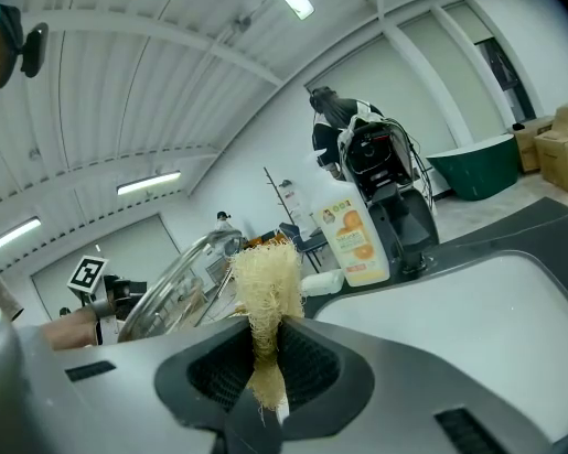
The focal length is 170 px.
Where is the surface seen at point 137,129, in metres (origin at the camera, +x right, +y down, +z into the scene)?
(-1.965, -1.381, 1.602)

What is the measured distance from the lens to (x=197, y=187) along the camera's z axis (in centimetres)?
421.0

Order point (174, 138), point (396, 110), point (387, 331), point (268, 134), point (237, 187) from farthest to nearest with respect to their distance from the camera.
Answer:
point (237, 187) → point (268, 134) → point (174, 138) → point (396, 110) → point (387, 331)

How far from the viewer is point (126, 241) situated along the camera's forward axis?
300.9 cm

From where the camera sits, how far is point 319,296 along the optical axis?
1.346ft

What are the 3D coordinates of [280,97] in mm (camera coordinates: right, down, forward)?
(-19, -2325, 2580)

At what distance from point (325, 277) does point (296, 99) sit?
3.12 metres

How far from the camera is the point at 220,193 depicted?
3.91 metres

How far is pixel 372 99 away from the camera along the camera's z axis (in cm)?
204.3

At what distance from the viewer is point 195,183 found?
4.08 m

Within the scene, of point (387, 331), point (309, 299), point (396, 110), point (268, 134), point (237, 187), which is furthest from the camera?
point (237, 187)

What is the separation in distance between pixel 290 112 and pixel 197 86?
5.135 feet

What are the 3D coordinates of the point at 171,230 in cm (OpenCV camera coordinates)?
(-302.4, 8.0, 391.0)

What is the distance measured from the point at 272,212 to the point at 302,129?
5.497 feet

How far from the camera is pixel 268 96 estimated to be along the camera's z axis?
248.8 centimetres

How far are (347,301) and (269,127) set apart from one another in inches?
128.36

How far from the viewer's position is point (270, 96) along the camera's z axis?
8.121 feet

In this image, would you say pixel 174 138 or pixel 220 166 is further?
pixel 220 166

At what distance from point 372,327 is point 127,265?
4713mm

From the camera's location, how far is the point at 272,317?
0.09m

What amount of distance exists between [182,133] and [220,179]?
4.875 feet

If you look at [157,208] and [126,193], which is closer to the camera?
[126,193]

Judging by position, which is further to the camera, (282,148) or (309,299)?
(282,148)
